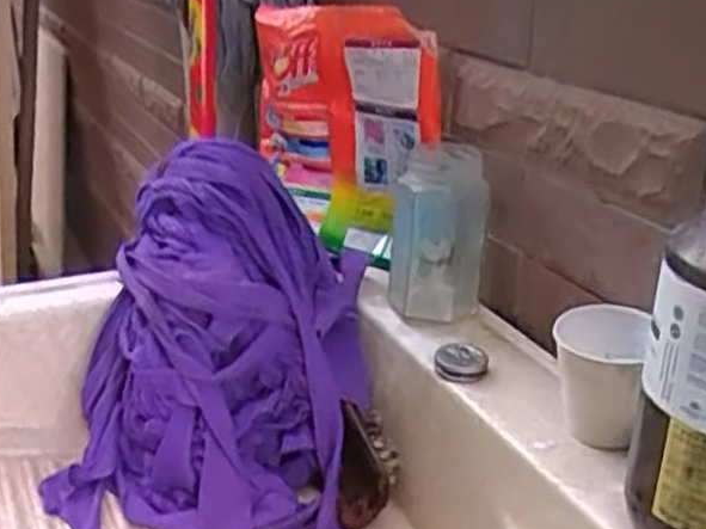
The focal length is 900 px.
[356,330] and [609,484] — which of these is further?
[356,330]

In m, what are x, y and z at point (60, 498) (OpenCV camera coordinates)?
(-0.190, 0.152, 0.581)

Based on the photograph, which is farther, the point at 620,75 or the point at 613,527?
the point at 620,75

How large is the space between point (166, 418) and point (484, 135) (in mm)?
282

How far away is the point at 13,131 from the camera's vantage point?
6.131 feet

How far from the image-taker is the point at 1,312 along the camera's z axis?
0.634 metres

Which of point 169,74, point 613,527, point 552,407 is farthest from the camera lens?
point 169,74

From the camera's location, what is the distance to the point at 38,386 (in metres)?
0.653

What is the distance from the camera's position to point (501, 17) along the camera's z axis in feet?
2.025

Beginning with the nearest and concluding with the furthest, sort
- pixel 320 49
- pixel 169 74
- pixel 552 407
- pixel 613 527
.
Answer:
1. pixel 613 527
2. pixel 552 407
3. pixel 320 49
4. pixel 169 74

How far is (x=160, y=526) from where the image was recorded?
0.593 m

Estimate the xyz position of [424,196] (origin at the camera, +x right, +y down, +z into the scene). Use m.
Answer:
(0.049, -0.047, 0.627)

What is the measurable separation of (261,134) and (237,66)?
12.5 centimetres

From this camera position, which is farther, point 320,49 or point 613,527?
point 320,49

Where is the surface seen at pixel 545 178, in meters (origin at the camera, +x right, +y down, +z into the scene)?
(0.123, -0.055, 0.582)

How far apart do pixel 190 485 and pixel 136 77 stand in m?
1.026

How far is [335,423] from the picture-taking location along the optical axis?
2.064ft

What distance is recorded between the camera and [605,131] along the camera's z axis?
0.534 m

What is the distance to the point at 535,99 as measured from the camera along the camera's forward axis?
0.557 meters

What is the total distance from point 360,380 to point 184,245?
0.526 feet

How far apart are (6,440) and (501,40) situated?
0.462 m

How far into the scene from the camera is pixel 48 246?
2361 mm

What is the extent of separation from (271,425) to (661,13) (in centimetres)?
35.0
